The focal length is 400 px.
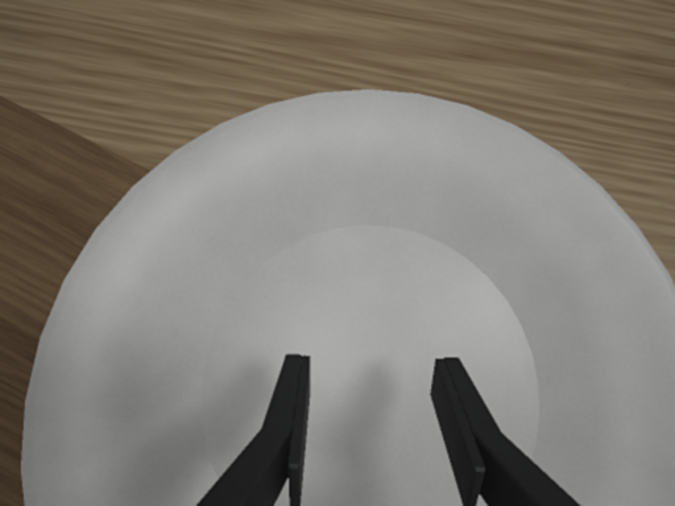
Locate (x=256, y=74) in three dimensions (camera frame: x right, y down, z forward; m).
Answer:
(-0.031, -0.068, 0.151)

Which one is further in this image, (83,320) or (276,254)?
(276,254)

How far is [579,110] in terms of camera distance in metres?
0.15

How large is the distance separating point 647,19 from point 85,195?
0.751 feet

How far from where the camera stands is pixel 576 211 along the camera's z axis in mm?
124

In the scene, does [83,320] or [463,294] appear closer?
[83,320]

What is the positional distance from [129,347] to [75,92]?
0.324 feet

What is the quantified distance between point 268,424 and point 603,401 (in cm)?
10.1

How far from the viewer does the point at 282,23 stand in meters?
0.16

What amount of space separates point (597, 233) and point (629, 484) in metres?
0.07

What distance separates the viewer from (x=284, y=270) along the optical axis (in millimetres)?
130

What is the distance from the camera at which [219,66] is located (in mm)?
151

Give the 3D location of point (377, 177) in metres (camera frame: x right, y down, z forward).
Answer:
(0.013, -0.025, 0.132)

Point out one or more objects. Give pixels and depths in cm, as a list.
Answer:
- plate (373,295): 12.9 cm

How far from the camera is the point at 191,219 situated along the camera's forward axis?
0.12 meters

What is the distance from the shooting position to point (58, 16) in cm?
15.4

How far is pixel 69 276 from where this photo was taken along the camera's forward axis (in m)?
0.11

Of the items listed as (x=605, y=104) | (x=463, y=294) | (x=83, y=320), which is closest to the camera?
(x=83, y=320)
